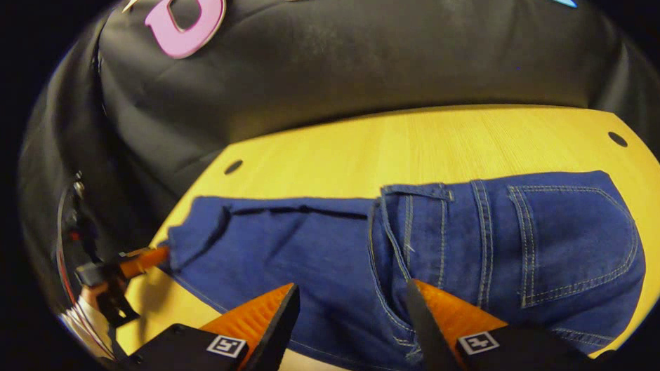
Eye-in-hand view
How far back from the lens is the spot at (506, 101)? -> 34.6 cm
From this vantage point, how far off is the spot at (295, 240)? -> 26.4 cm
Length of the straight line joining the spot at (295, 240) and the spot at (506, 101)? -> 51.9 cm
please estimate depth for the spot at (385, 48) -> 33.8 cm
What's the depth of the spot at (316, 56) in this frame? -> 37.8 cm
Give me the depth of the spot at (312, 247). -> 24.8 cm
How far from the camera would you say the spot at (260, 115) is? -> 52.7 cm
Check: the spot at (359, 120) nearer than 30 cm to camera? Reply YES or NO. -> NO
